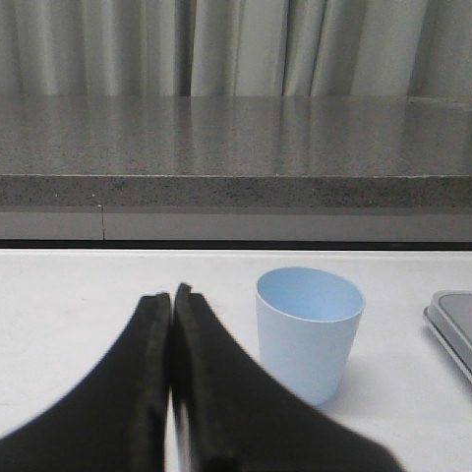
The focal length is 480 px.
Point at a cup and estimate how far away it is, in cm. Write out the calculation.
Location: (308, 333)
Endpoints: (257, 318), (350, 348)
Apparent size = sqrt((350 - 257)^2 + (348 - 318)^2) = 98 px
Real size: about 6.6 cm
Distance = focal length * real size / apparent size = 480 * 6.6 / 98 = 32.3 cm
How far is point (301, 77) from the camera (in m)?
1.117
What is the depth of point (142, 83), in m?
1.155
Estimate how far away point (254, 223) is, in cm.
58.6
